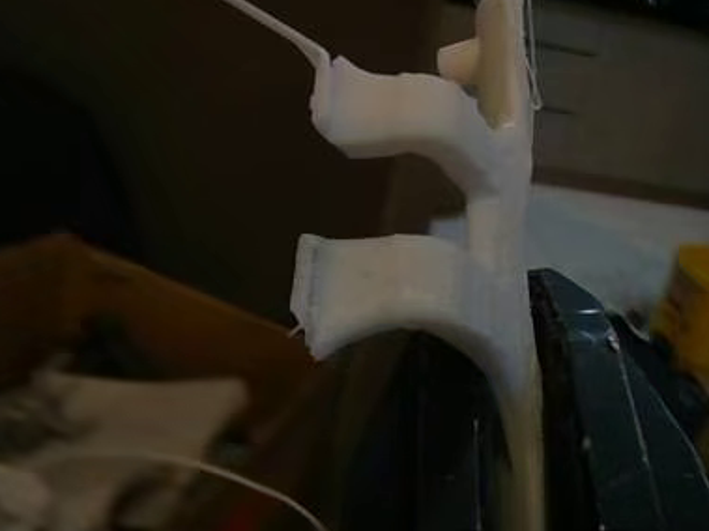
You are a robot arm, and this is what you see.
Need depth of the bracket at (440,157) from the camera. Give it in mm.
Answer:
86 millimeters
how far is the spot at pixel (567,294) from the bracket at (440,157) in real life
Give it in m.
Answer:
0.022 meters
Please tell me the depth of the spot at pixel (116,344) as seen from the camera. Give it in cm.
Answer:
70.1 centimeters
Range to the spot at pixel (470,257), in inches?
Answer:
3.1 inches
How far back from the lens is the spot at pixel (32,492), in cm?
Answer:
49.8 centimeters
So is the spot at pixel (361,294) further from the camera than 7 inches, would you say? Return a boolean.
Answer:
false
